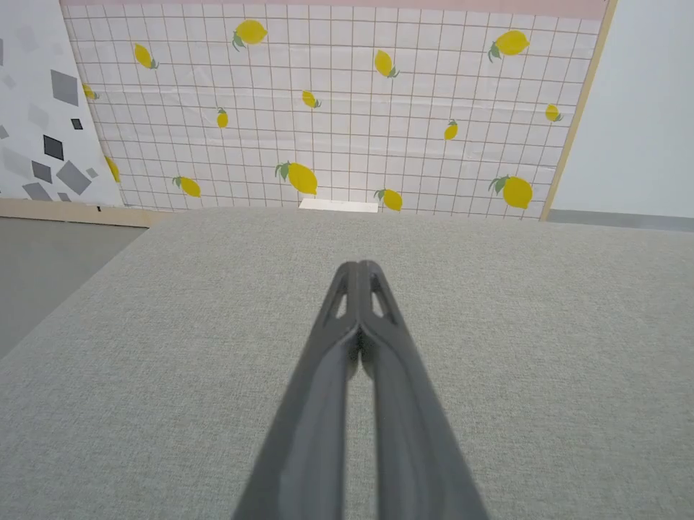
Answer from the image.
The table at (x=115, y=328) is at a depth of 30.4 centimeters.
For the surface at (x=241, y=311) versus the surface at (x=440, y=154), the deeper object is the surface at (x=440, y=154).
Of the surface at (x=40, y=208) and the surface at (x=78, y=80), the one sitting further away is the surface at (x=40, y=208).
